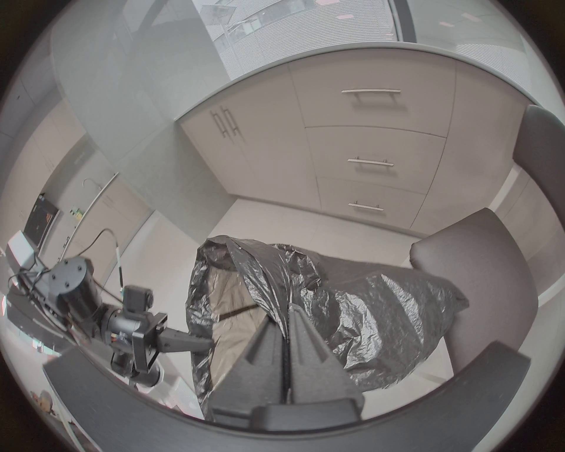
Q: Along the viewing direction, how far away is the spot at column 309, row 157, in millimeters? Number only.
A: 575
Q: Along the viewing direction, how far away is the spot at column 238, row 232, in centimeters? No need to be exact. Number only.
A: 107
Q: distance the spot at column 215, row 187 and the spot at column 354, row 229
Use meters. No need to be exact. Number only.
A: 1.01
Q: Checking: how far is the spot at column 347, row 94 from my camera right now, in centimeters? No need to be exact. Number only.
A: 32
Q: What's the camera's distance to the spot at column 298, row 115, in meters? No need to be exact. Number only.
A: 0.45
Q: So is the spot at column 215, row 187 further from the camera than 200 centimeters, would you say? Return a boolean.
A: false
